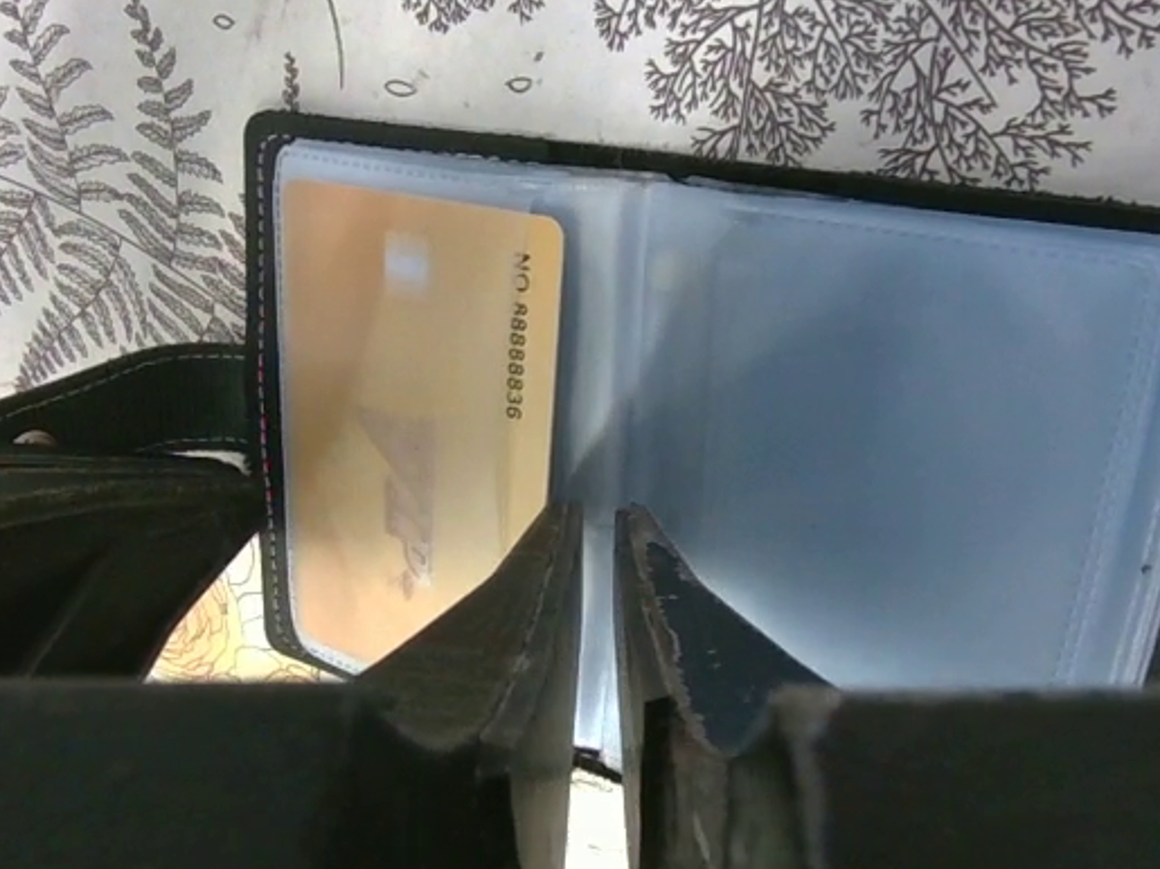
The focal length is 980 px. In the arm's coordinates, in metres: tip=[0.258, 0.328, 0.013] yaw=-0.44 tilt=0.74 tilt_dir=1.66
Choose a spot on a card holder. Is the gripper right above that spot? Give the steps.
Card holder: at (1093, 424)
Spot straight below the gripper: (618, 509)
Gap right in the picture ≈ 0.066 m
Gap up in the picture ≈ 0.023 m
Picture right, in the arm's axes = (cos(yaw), sin(yaw)) = (cos(-0.44), sin(-0.44)) = (0.905, -0.426)
Picture up, in the arm's axes = (-sin(yaw), cos(yaw)) = (0.426, 0.905)
Move = gap right * picture right + gap up * picture up = 0.066 * (0.905, -0.426) + 0.023 * (0.426, 0.905) = (0.070, -0.007) m
New position = tip + move = (0.258, 0.328) + (0.070, -0.007) = (0.328, 0.321) m
Length of the move = sqrt(0.070^2 + (-0.007)^2) = 0.070 m
Lined up (within 0.02 m)? 0.070 >= 0.02, so no
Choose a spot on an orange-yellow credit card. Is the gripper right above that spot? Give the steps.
Orange-yellow credit card: at (415, 273)
Spot straight below the gripper: (618, 509)
Gap right in the picture ≈ -0.029 m
Gap up in the picture ≈ 0.038 m
Picture right, in the arm's axes = (cos(yaw), sin(yaw)) = (cos(-0.44), sin(-0.44)) = (0.905, -0.426)
Picture up, in the arm's axes = (-sin(yaw), cos(yaw)) = (0.426, 0.905)
Move = gap right * picture right + gap up * picture up = -0.029 * (0.905, -0.426) + 0.038 * (0.426, 0.905) = (-0.010, 0.047) m
New position = tip + move = (0.258, 0.328) + (-0.010, 0.047) = (0.248, 0.375) m
Length of the move = sqrt((-0.010)^2 + 0.047^2) = 0.048 m
Lined up (within 0.02 m)? 0.048 >= 0.02, so no
